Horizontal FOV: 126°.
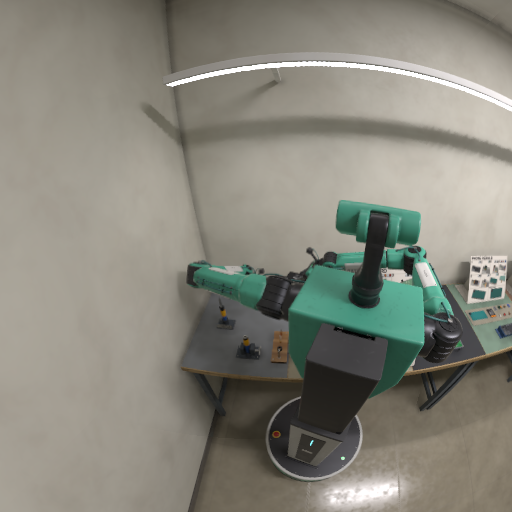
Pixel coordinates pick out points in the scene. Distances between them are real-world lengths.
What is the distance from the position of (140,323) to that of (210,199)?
0.712 metres

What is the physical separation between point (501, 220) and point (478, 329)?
73.5 cm

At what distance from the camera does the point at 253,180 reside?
1.091 m

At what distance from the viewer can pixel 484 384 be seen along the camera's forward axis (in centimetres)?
109.6

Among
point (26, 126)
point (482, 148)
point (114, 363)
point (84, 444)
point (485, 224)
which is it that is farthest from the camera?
point (485, 224)

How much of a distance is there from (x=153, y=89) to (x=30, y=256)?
796mm

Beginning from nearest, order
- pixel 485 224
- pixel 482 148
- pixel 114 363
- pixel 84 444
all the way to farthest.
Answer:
pixel 84 444
pixel 114 363
pixel 482 148
pixel 485 224

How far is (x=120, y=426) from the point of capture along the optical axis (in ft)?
1.754

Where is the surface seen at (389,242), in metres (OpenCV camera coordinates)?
(0.253, -0.026, 0.391)

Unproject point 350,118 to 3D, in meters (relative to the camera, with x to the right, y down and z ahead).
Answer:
(0.423, -0.615, 0.857)

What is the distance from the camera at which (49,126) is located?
1.101 ft

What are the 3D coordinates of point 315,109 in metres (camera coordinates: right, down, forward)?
(0.262, -0.646, 0.865)

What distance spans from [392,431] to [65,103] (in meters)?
2.303

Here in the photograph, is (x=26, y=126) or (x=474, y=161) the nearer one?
(x=26, y=126)

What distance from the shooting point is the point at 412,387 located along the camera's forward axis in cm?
135.6

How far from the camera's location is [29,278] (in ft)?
1.090

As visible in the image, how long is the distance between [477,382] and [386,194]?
190.6cm

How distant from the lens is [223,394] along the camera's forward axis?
4.716 ft

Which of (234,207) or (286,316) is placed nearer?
(286,316)

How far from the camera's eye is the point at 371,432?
1.152 metres

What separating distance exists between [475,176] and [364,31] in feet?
3.120

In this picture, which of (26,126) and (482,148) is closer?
(26,126)

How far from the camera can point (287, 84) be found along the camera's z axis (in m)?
0.820
